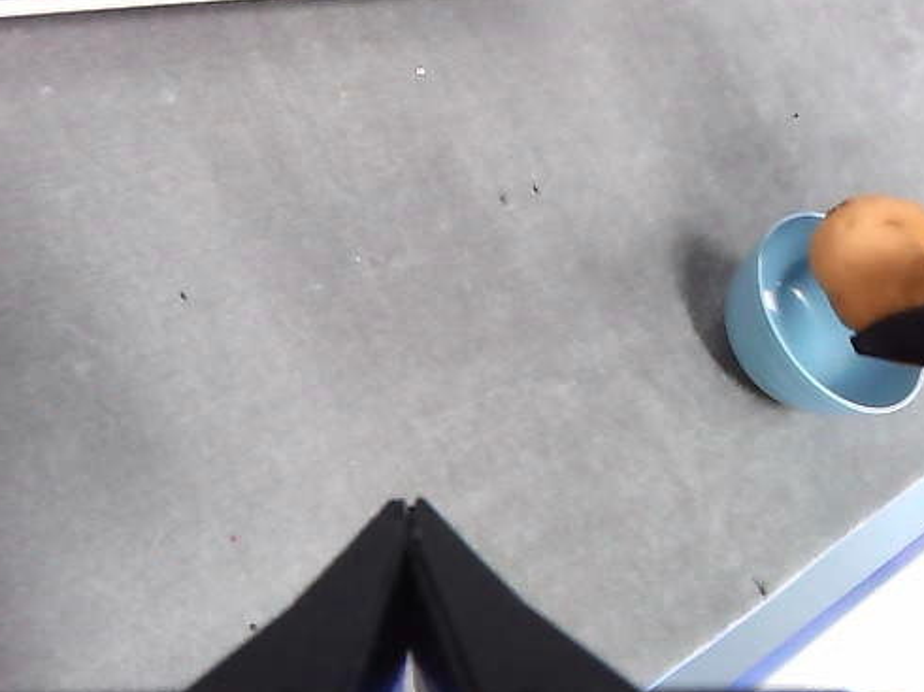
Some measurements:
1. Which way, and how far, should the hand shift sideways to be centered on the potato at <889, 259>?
Just about 202mm right.
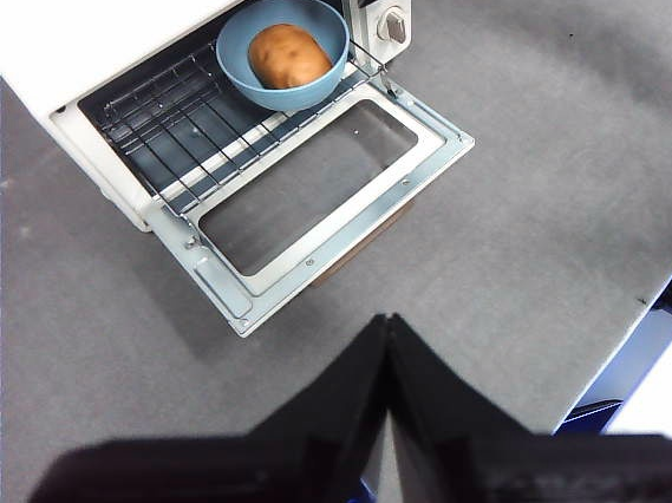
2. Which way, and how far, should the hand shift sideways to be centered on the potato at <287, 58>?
Just about 90mm left.
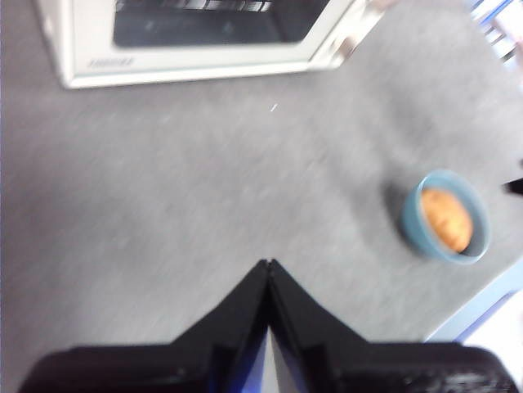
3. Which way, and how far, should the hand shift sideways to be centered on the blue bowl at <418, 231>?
Just about 188mm right.
